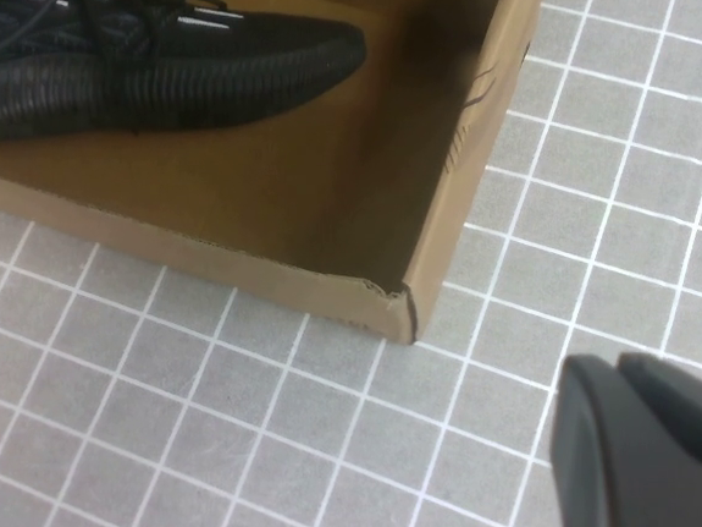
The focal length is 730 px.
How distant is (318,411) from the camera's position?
421mm

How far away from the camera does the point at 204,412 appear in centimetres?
42.7

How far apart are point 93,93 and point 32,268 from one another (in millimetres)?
122

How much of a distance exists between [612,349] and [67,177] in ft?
1.16

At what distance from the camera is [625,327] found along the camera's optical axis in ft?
1.37

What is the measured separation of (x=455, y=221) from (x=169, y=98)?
186mm

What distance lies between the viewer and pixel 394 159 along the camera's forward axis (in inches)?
18.11

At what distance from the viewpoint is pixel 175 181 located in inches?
18.58

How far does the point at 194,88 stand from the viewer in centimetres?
42.9

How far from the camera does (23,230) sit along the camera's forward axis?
0.47 m

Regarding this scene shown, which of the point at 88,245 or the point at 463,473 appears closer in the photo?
the point at 463,473

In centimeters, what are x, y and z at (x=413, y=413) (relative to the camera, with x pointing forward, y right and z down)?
(41.5, 3.5, 8.5)

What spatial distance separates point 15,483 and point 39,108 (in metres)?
0.22

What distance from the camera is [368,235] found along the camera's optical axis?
1.465ft

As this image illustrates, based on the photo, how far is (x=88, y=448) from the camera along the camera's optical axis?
0.43 meters

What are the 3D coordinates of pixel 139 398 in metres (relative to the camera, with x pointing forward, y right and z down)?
(0.433, -0.126, 0.080)

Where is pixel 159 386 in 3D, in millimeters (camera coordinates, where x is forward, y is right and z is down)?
(434, -114, 74)

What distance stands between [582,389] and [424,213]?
34.2 cm

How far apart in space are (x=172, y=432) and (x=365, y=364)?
119 millimetres

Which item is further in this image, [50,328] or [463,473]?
[50,328]
